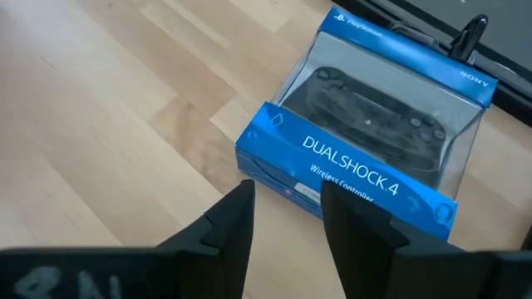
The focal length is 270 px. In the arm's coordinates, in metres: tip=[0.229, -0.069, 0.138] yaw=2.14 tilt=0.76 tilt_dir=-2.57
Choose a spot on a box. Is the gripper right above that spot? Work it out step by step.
Box: at (375, 158)
Where the gripper would land: (276, 233)
Error right in the image ≈ 0.084 m
Error up in the image ≈ 0.058 m
Image right, in the arm's axes = (cos(yaw), sin(yaw)) = (cos(2.14), sin(2.14)) = (-0.539, 0.842)
Image up, in the arm's axes = (-sin(yaw), cos(yaw)) = (-0.842, -0.539)
Move = error right × image right + error up × image up = 0.084 × (-0.539, 0.842) + 0.058 × (-0.842, -0.539) = (-0.094, 0.039) m
Target = tip + move = (0.229, -0.069) + (-0.094, 0.039) = (0.135, -0.030) m
Length of the move = √((-0.094)² + 0.039²) = 0.102 m
Lined up (within 0.02 m)? 0.102 ≥ 0.02, so no
